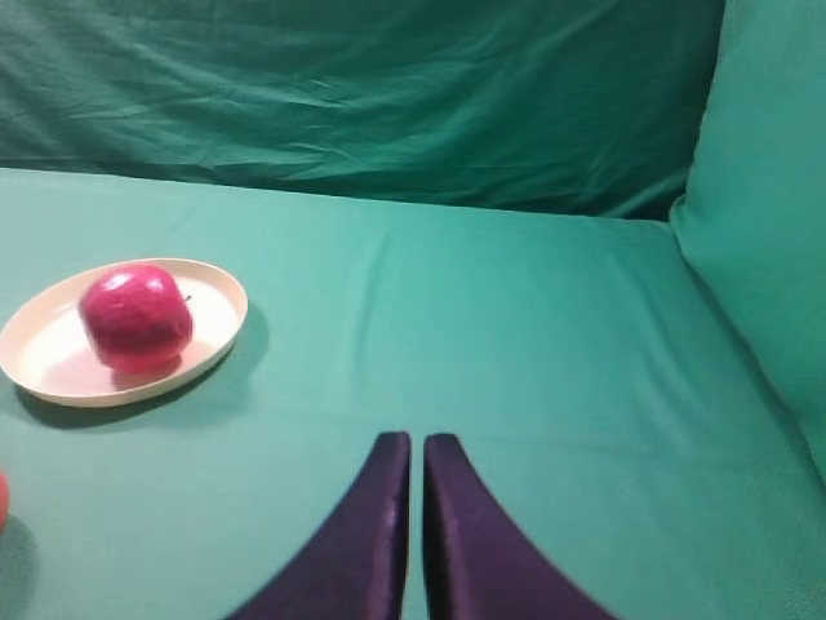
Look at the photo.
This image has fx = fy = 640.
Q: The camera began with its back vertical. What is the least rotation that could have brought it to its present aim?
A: Roughly 36°.
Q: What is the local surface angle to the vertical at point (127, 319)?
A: Roughly 29°.
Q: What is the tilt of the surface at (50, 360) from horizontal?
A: Roughly 1°.
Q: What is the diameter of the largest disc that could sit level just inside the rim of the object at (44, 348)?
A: Roughly 18 centimeters.
